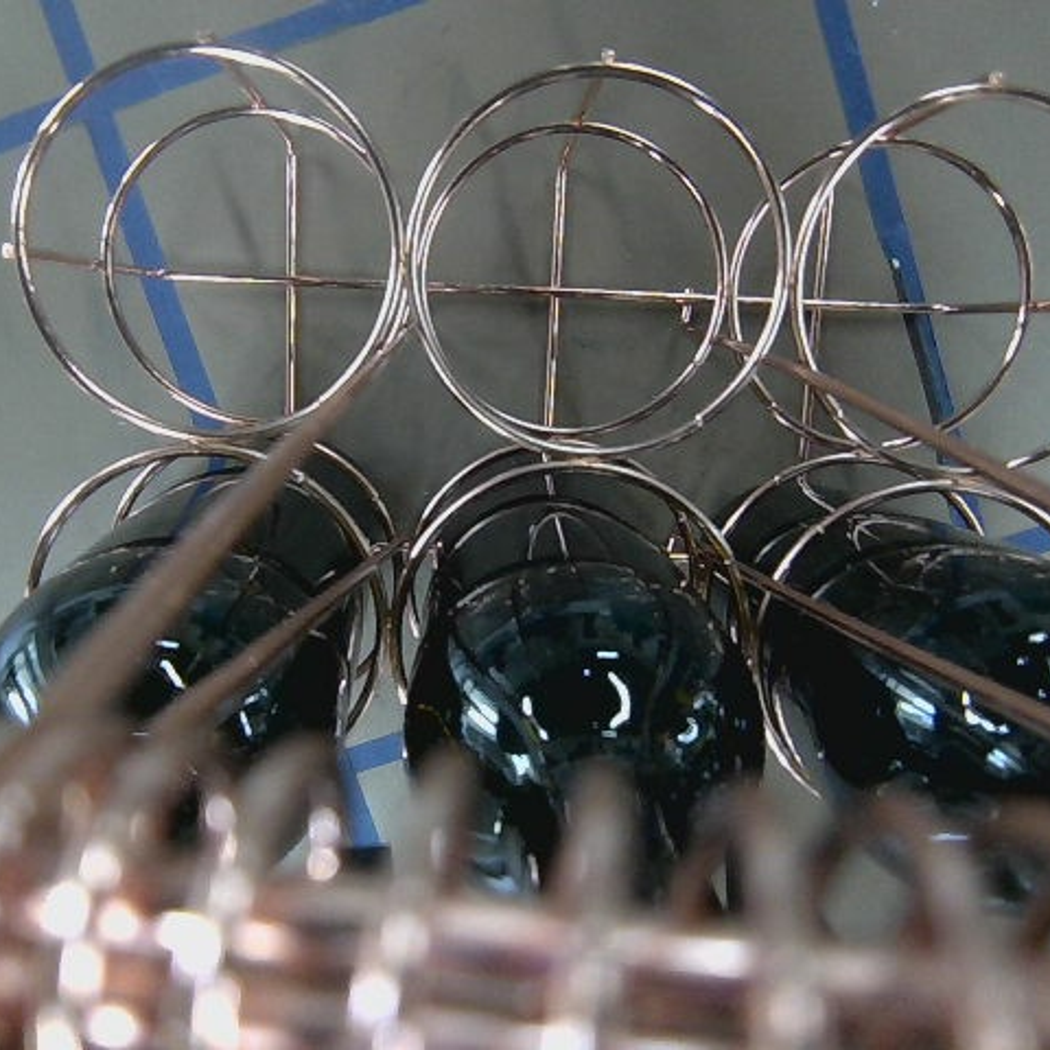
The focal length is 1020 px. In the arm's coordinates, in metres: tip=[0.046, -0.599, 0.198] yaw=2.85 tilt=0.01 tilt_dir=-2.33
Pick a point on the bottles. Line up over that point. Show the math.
Bottles: at (576, 681)
Going straight down, the gripper lands at: (554, 879)
Gap right in the picture ≈ 0.007 m
Gap up in the picture ≈ 0.027 m
Picture right, in the arm's axes = (cos(yaw), sin(yaw)) = (cos(2.85), sin(2.85)) = (-0.958, 0.287)
Picture up, in the arm's axes = (-sin(yaw), cos(yaw)) = (-0.287, -0.958)
Move = gap right × picture right + gap up × picture up = 0.007 × (-0.958, 0.287) + 0.027 × (-0.287, -0.958) = (-0.014, -0.024) m
Target = tip + move = (0.046, -0.599) + (-0.014, -0.024) = (0.032, -0.623) m
Length of the move = √((-0.014)² + (-0.024)²) = 0.028 m
Lined up before the move (within 0.02 m)? 0.028 ≥ 0.02, so no
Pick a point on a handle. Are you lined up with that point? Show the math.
Handle: at (436, 943)
Going straight down, the gripper lands at: (554, 879)
Gap right in the picture ≈ -0.016 m
Gap up in the picture ≈ 0.016 m (measured parallel to the ground, though from here the point appears below the landing spot)
Picture right, in the arm's axes = (cos(yaw), sin(yaw)) = (cos(2.85), sin(2.85)) = (-0.958, 0.287)
Picture up, in the arm's axes = (-sin(yaw), cos(yaw)) = (-0.287, -0.958)
Move = gap right × picture right + gap up × picture up = -0.016 × (-0.958, 0.287) + 0.016 × (-0.287, -0.958) = (0.011, -0.020) m
Target = tip + move = (0.046, -0.599) + (0.011, -0.020) = (0.057, -0.619) m
Length of the move = √(0.011² + (-0.020)²) = 0.023 m
Lined up (within 0.02 m)? 0.023 ≥ 0.02, so no
